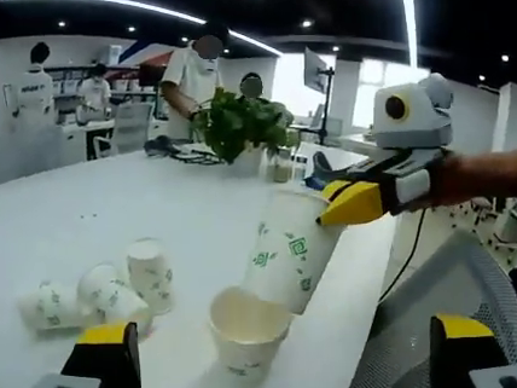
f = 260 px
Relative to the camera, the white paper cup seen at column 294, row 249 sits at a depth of 17.7 cm.
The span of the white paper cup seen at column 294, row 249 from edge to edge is 5.8 cm.
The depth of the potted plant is 80.4 cm.
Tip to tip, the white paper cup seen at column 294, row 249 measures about 8.4 cm.
